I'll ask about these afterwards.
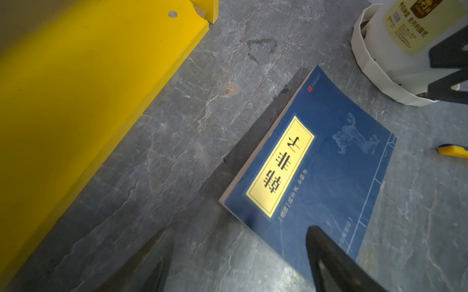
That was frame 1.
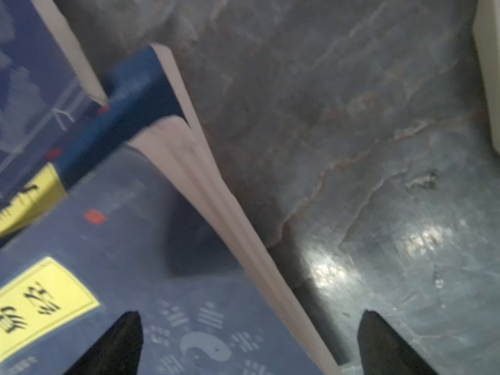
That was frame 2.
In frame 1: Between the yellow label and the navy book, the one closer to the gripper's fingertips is the yellow label.
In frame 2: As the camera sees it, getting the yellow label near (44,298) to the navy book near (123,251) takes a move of 5 cm right, 3 cm up and 2 cm back.
